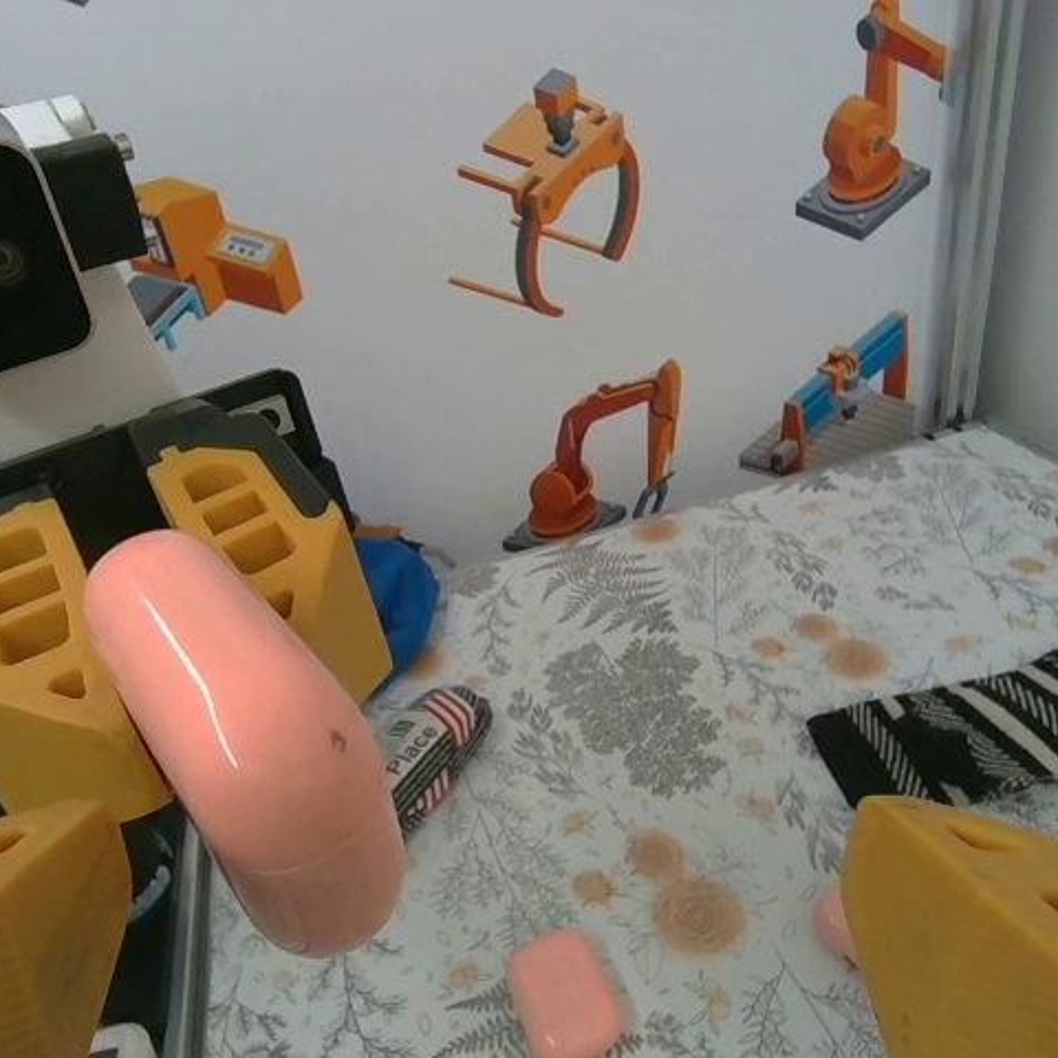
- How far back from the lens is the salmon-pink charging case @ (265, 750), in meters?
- About 0.093m from the camera.
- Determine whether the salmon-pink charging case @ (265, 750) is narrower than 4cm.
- Yes
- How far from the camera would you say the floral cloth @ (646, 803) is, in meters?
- About 0.507m.
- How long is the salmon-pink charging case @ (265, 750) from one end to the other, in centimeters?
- It measures roughly 6.3cm.
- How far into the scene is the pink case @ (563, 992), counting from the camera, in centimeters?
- I'd estimate 40.0cm.
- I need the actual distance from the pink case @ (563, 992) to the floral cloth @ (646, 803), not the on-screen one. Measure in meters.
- 0.133m
